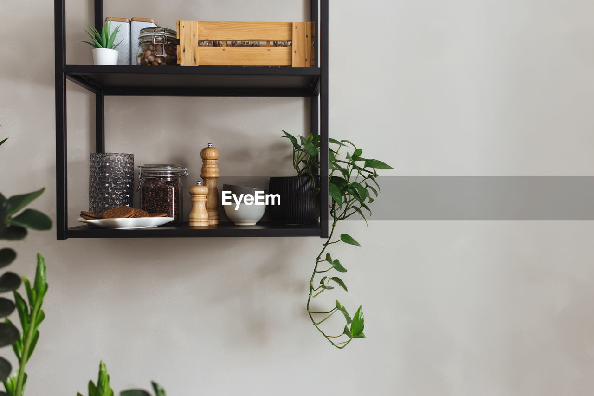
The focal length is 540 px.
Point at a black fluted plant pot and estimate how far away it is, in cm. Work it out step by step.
Position in the image: (294, 200)
Opposite edges: (273, 177), (313, 222)
Size in pixels = sqrt((313 - 273)^2 + (222 - 177)^2) = 60 px
Actual size: about 15.5 cm
Depth = focal length * actual size / size in pixels = 540 * 15.5 / 60 = 139.5 cm
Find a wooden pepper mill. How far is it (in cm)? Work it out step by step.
Position in the image: (211, 181)
Opposite edges: (208, 143), (213, 224)
Size in pixels = sqrt((213 - 208)^2 + (224 - 143)^2) = 81 px
Actual size: about 21.3 cm
Depth = focal length * actual size / size in pixels = 540 * 21.3 / 81 = 142.0 cm
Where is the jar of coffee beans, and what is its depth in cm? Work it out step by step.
Position in the image: (162, 190)
Opposite edges: (154, 163), (173, 223)
Size in pixels = sqrt((173 - 154)^2 + (223 - 163)^2) = 63 px
Actual size: about 16.2 cm
Depth = focal length * actual size / size in pixels = 540 * 16.2 / 63 = 138.9 cm
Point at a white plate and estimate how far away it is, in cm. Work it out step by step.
Position in the image: (129, 223)
Opposite edges: (79, 220), (173, 218)
Size in pixels = sqrt((173 - 79)^2 + (220 - 218)^2) = 94 px
Actual size: about 22.4 cm
Depth = focal length * actual size / size in pixels = 540 * 22.4 / 94 = 128.7 cm
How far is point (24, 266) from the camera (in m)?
1.520
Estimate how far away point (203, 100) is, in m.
1.529
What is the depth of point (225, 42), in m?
1.312
